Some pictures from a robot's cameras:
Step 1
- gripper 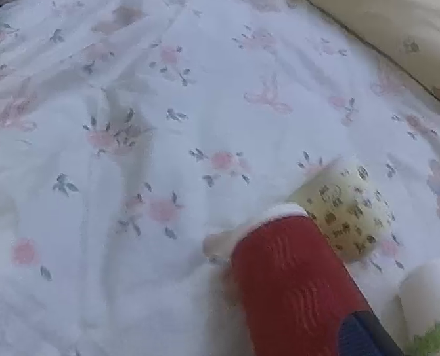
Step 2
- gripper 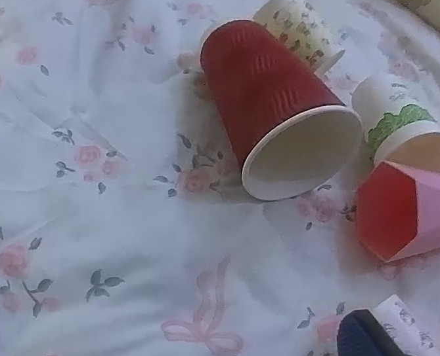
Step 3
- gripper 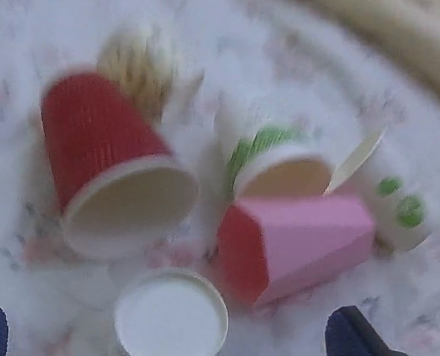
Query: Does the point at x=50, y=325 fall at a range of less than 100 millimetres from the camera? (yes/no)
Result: No.
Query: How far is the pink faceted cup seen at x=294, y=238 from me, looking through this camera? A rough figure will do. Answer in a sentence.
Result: It's 232 millimetres away.
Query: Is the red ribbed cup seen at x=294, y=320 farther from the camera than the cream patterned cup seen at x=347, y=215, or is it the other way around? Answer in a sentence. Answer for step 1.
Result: The cream patterned cup is further.
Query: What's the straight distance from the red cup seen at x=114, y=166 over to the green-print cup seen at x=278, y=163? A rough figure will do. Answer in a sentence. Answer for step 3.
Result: My estimate is 103 millimetres.
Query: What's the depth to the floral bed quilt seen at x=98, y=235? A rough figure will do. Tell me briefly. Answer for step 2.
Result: Close to 234 millimetres.
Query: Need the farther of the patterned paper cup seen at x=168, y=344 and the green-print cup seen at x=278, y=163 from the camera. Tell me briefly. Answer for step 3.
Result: Looks like the green-print cup.
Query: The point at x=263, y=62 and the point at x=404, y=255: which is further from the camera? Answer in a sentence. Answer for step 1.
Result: The point at x=263, y=62 sits farther back.
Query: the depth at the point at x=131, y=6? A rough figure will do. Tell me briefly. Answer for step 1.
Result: Approximately 426 millimetres.
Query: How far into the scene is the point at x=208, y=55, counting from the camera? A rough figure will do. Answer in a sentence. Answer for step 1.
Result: Its depth is about 407 millimetres.
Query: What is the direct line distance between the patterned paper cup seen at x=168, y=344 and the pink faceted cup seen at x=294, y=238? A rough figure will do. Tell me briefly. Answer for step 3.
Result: Just about 99 millimetres.
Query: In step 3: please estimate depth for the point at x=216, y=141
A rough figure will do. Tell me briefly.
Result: Somewhere near 338 millimetres.
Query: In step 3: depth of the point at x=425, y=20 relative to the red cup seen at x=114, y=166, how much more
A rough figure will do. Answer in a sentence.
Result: It's 210 millimetres farther away.
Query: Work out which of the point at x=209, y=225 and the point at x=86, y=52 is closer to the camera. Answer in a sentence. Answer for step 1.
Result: Pretty sure it's the point at x=209, y=225.
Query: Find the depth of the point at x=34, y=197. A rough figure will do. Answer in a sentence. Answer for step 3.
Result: Its depth is about 269 millimetres.
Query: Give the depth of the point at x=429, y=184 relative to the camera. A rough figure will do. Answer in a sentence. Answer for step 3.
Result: The point at x=429, y=184 sits about 351 millimetres away.
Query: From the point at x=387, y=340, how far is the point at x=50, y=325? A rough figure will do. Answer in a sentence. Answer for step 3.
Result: That's roughly 236 millimetres.
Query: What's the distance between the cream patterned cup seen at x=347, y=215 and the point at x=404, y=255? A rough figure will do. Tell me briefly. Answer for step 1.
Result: Looks like 95 millimetres.
